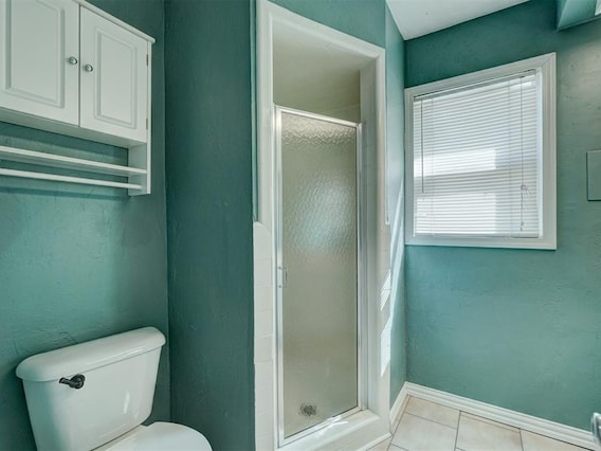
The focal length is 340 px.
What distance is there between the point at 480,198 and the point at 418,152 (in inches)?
20.3

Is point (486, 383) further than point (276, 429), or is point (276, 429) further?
point (486, 383)

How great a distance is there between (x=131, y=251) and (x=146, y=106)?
67 centimetres

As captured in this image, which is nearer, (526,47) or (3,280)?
(3,280)

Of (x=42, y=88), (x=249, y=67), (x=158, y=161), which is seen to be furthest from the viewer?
(x=158, y=161)

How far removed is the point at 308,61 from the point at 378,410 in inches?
77.4

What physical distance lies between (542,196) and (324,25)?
153 cm

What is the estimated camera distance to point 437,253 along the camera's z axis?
89.5 inches

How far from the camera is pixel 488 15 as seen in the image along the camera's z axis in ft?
6.81

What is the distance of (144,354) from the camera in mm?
1430

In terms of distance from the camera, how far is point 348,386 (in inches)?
76.8

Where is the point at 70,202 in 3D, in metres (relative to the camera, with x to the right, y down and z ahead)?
(-0.96, -0.09, 1.42)

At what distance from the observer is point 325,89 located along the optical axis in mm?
2181

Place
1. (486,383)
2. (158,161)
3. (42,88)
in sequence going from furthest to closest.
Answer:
(486,383) > (158,161) > (42,88)

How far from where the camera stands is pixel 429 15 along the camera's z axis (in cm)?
209

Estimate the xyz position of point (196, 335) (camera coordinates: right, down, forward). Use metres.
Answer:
(-0.50, 0.52, 1.61)

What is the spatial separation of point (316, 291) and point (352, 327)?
1.07ft

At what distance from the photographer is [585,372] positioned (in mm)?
1821

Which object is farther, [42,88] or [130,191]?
[130,191]

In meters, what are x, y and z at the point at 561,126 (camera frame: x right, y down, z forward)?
(1.46, -0.55, 1.86)

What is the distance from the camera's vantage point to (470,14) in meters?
2.08

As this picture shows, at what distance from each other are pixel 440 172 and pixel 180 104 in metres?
1.67

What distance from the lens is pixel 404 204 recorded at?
238 cm
